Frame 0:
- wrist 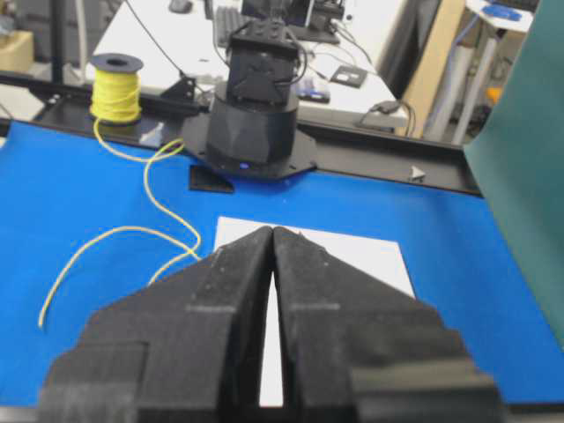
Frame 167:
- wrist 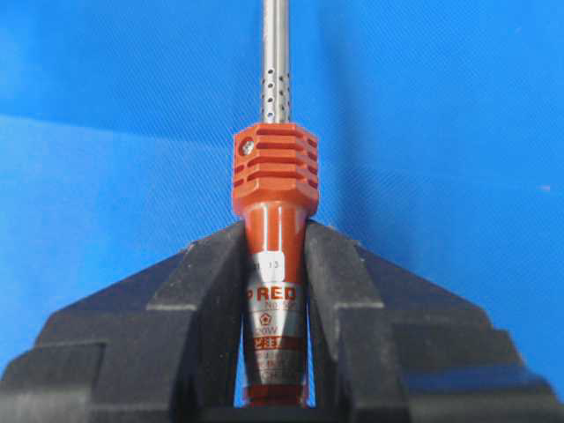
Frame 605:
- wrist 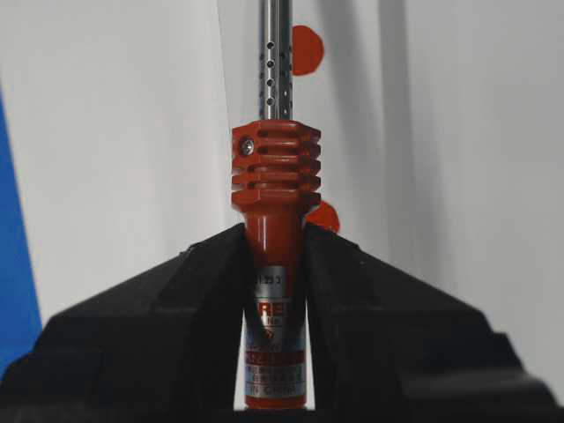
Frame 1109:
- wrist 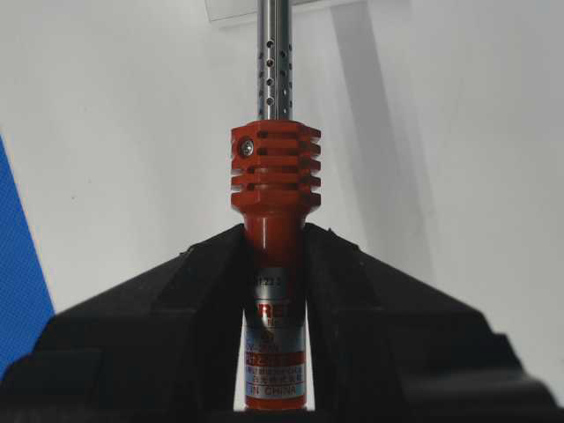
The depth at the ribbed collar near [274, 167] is 0.145 metres.
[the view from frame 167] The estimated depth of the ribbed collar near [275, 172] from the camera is 0.146 metres.
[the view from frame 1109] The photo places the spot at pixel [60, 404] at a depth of 0.066 metres.
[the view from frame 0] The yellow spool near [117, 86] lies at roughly 0.802 metres from the camera.
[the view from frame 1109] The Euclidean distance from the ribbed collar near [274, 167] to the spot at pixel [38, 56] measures 0.109 metres.
